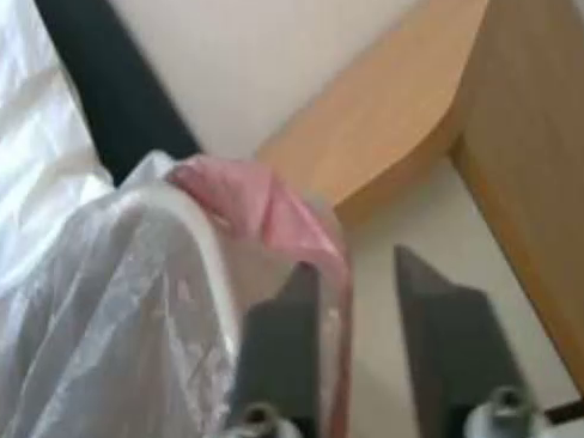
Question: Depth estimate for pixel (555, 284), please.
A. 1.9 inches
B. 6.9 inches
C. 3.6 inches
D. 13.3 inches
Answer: D.

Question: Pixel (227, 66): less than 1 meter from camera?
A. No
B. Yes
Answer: B.

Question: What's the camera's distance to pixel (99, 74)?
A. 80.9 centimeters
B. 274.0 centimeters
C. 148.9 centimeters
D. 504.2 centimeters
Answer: A.

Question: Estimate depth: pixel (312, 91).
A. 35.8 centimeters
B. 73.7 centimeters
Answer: B.

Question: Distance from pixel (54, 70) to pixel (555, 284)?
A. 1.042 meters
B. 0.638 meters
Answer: B.

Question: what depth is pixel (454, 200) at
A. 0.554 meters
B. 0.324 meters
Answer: B.

